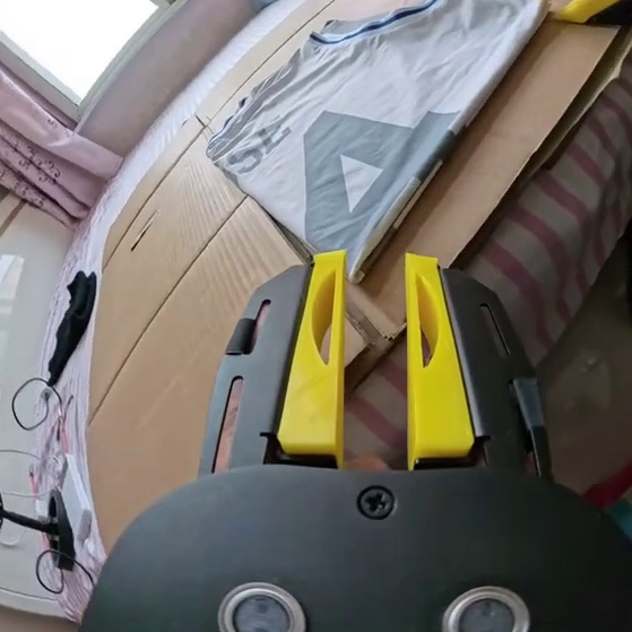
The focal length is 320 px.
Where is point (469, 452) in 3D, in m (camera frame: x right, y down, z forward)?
(0.034, 0.033, 0.065)

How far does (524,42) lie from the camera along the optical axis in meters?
0.173

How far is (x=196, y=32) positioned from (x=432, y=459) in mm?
2652

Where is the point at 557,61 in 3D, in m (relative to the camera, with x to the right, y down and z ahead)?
(0.194, -0.203, 0.152)

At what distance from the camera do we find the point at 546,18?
164 mm

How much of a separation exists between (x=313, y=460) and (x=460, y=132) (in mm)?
246

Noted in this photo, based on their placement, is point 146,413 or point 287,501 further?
point 146,413

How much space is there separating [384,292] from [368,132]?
6.85 inches

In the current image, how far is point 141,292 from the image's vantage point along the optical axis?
54.7 centimetres

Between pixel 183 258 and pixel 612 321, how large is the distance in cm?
89.3

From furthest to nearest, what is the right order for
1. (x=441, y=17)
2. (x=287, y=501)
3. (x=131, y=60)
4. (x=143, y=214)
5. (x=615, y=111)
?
(x=131, y=60) → (x=143, y=214) → (x=441, y=17) → (x=615, y=111) → (x=287, y=501)

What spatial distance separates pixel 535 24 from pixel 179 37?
8.130ft

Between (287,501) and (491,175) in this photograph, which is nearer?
(287,501)

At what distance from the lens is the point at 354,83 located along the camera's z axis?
319 millimetres

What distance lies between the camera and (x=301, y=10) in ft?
2.415

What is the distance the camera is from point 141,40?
4.967ft

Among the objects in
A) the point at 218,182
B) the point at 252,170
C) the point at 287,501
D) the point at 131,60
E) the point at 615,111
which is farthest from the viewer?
the point at 131,60

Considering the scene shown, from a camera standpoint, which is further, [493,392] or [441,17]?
[441,17]

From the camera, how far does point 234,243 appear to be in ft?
1.224

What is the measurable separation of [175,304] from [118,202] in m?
1.240

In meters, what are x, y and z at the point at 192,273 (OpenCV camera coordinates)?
(-0.170, -0.054, 0.421)

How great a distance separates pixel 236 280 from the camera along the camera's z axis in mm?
343

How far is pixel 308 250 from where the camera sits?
0.949 ft
